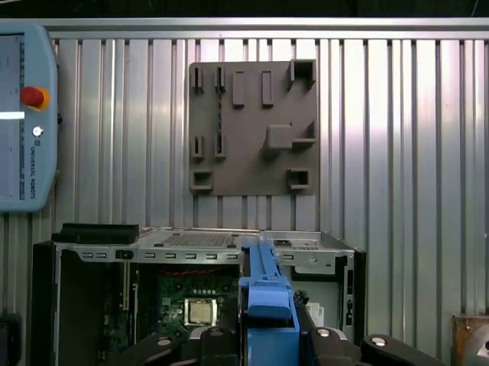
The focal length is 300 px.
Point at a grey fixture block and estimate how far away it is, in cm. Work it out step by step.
Location: (254, 130)
Edges: (252, 62), (255, 194)
Size in pixels = sqrt((255 - 252)**2 + (194 - 62)**2) = 132 px
Real size ~ 21.3 cm
Depth = focal length * real size / size in pixels = 300 * 21.3 / 132 = 48.4 cm
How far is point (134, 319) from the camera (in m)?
0.407
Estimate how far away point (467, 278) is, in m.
0.485
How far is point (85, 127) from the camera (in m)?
0.495
